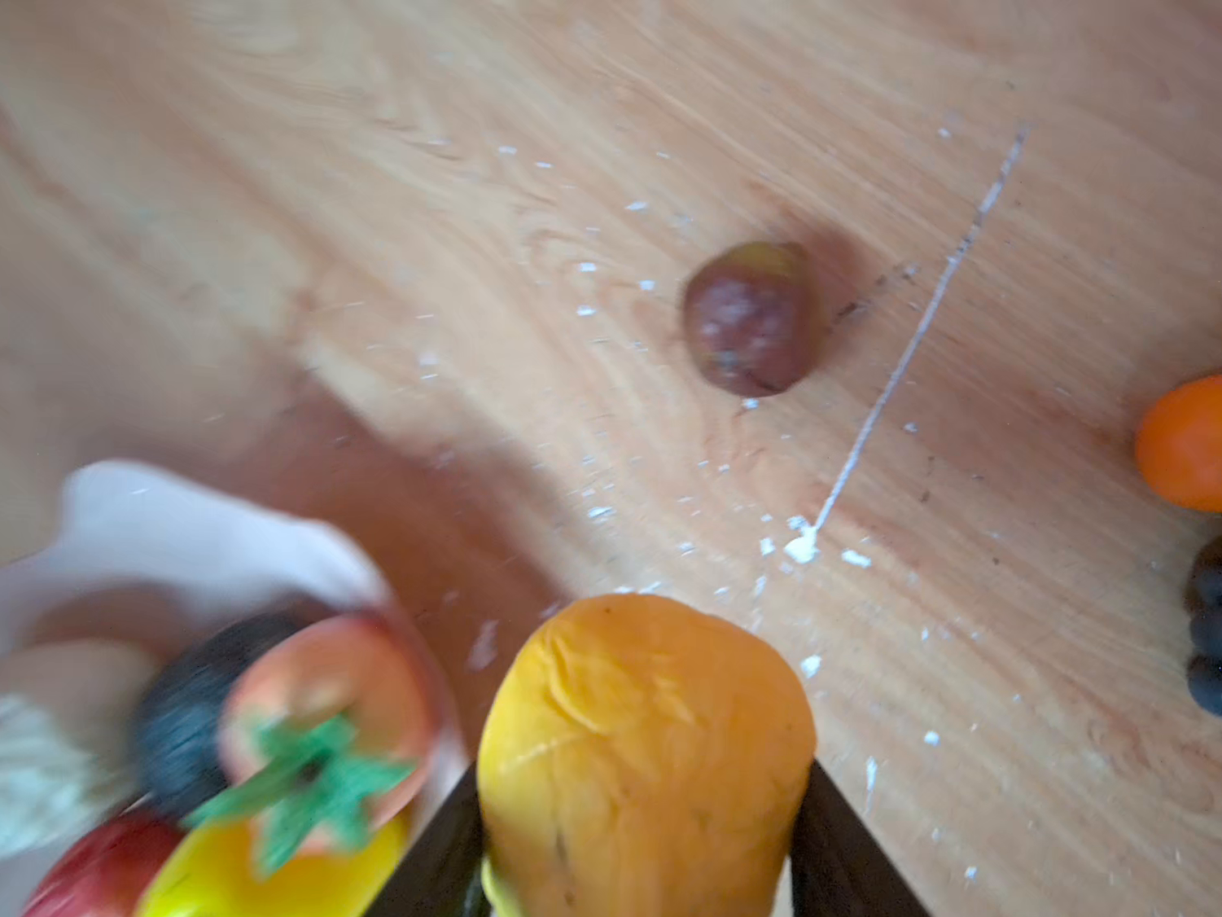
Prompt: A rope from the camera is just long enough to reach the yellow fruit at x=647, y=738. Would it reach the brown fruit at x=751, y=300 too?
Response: no

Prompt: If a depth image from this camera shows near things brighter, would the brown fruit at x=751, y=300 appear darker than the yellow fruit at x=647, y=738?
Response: yes

